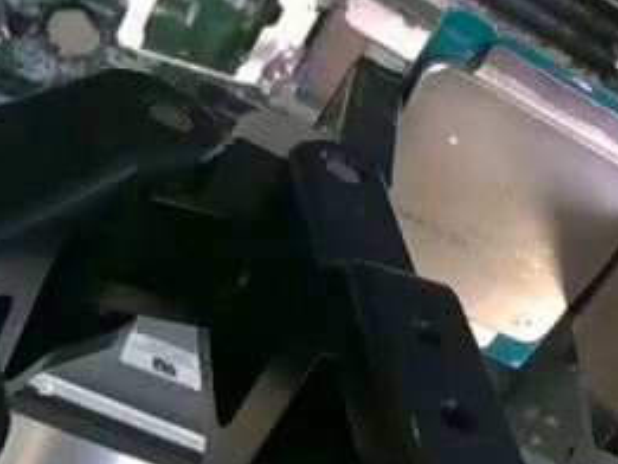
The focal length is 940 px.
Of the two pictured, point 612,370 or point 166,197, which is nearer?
point 166,197

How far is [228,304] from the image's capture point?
108 millimetres

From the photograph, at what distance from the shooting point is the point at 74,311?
0.339 ft

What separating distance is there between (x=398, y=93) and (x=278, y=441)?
6.5 centimetres

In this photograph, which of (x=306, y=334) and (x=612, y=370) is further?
(x=612, y=370)

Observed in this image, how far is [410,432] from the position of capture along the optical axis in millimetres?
74

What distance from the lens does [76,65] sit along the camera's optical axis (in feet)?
1.35

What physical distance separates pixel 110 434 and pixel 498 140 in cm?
20.7

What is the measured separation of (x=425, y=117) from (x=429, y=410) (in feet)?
0.23

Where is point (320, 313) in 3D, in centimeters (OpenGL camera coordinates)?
(0.1, -0.8, -9.0)

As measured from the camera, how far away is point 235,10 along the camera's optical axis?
1.266 ft

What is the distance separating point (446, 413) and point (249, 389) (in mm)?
26

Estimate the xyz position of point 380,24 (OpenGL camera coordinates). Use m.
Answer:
(0.029, 0.084, -0.378)

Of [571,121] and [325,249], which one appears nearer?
[325,249]

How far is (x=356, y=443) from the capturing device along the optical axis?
7.9 centimetres

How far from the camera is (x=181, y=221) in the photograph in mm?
106

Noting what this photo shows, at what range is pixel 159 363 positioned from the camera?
1.118 feet

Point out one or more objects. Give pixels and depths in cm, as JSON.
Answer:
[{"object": "chip", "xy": [503, 209], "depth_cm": 14.4}]
